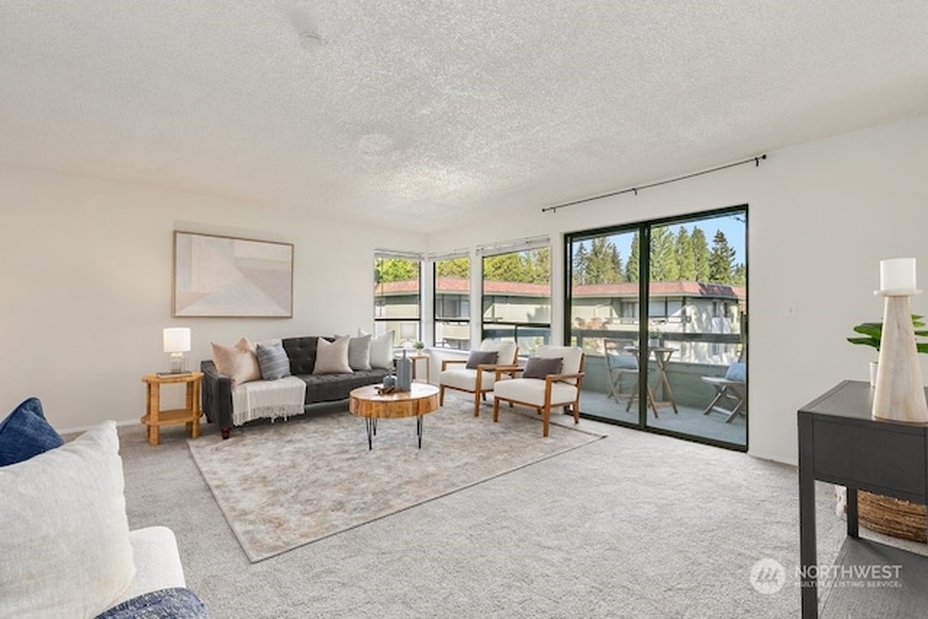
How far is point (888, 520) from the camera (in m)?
2.361
